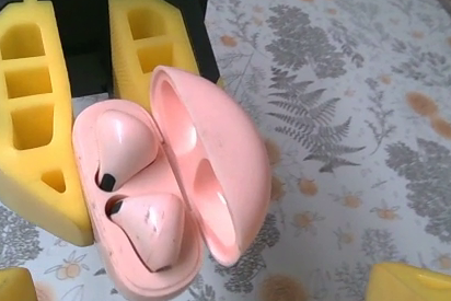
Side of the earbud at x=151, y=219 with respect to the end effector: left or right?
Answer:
Left
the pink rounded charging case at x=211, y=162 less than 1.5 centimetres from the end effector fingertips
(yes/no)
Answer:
No
